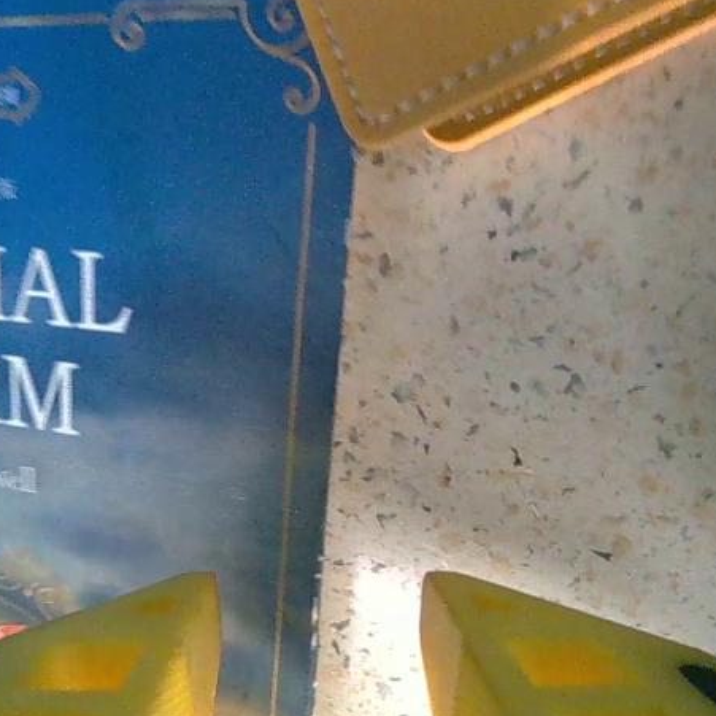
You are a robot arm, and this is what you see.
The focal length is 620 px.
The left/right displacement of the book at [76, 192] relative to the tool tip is 3.9 centimeters to the left.
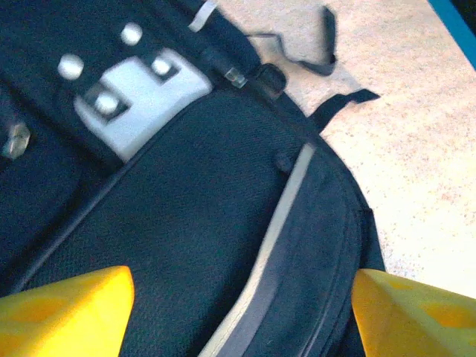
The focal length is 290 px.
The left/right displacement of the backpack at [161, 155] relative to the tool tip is 5.4 centimeters to the left.
